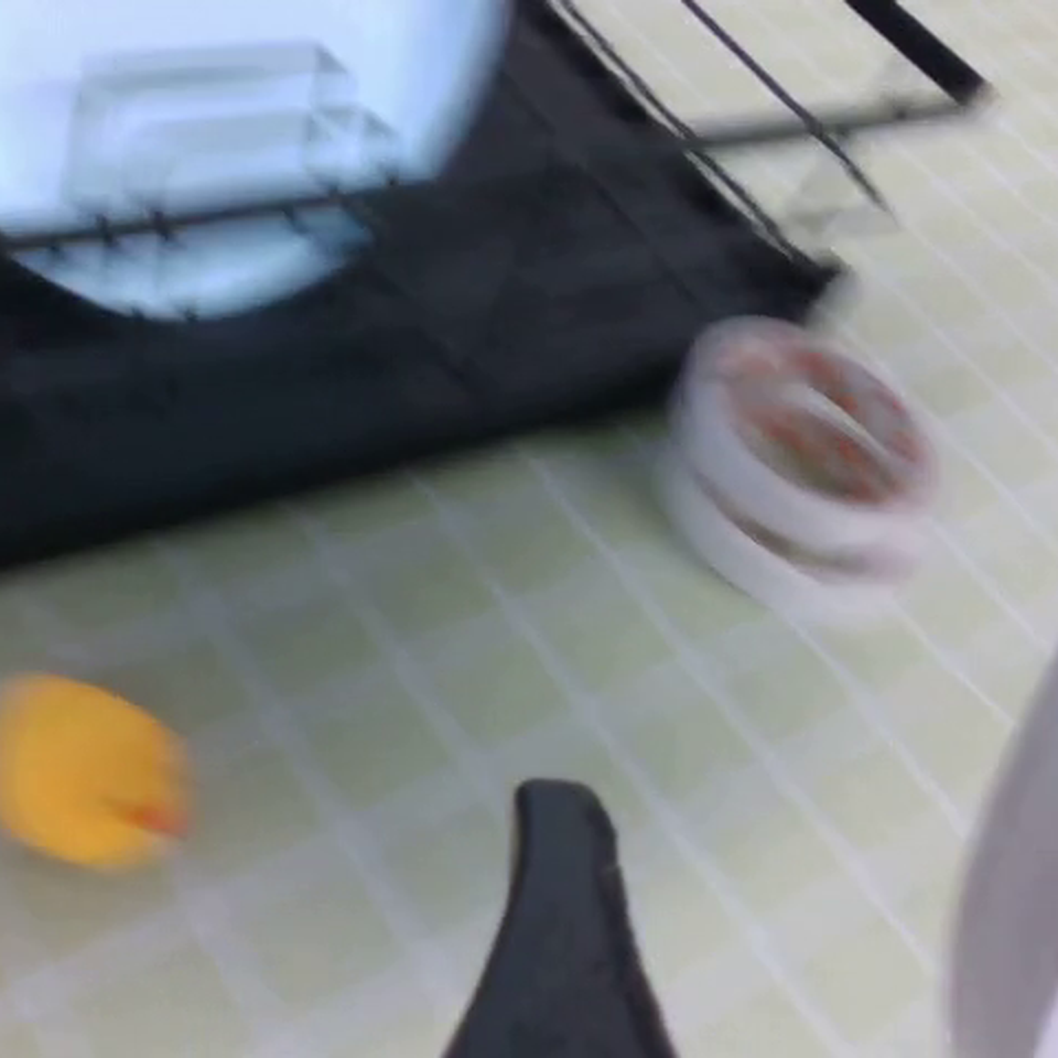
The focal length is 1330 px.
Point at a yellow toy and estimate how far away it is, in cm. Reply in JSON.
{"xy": [78, 768], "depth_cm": 34.0}
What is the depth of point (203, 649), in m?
0.41
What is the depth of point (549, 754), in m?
0.42
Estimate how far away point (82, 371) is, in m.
0.43
